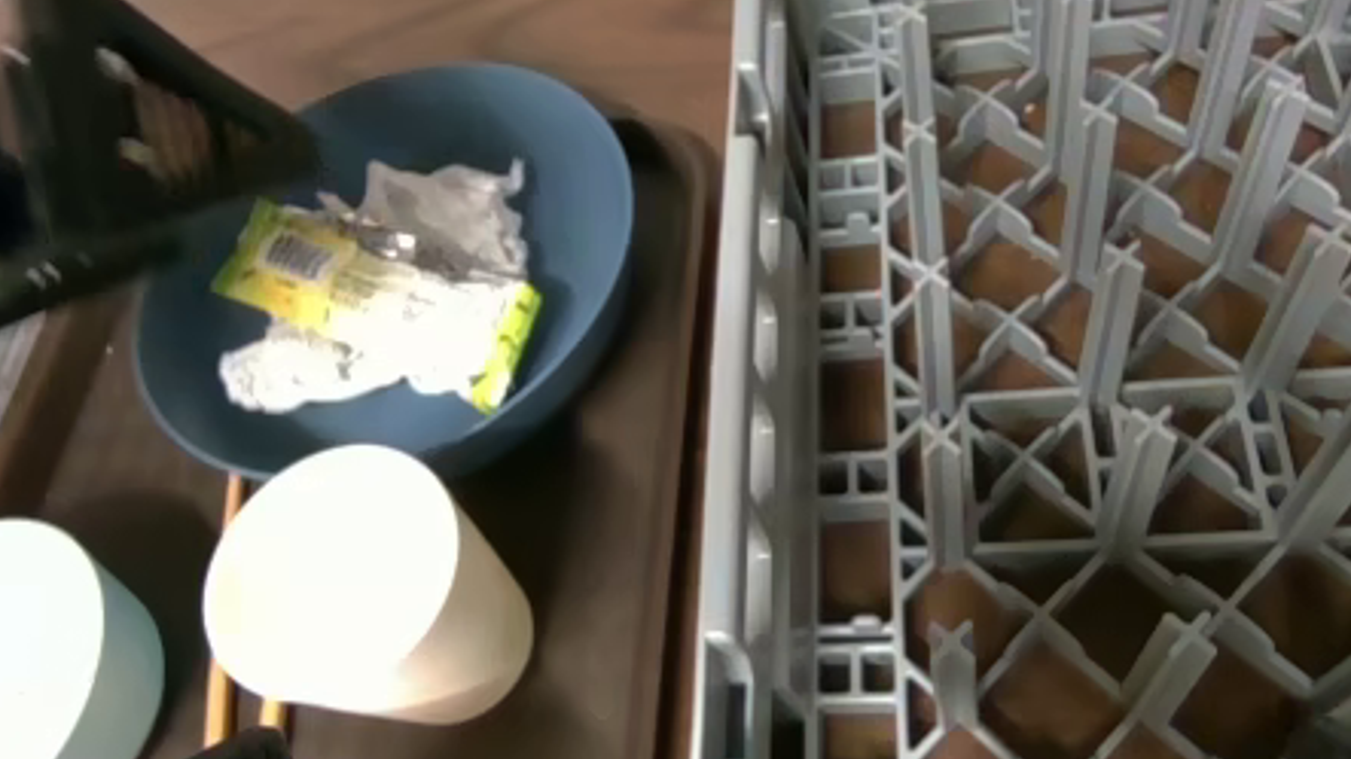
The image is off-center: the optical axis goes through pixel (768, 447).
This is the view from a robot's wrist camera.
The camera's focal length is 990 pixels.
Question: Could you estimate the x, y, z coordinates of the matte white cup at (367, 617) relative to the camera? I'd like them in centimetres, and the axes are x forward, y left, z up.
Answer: (26.8, 10.9, -4.6)

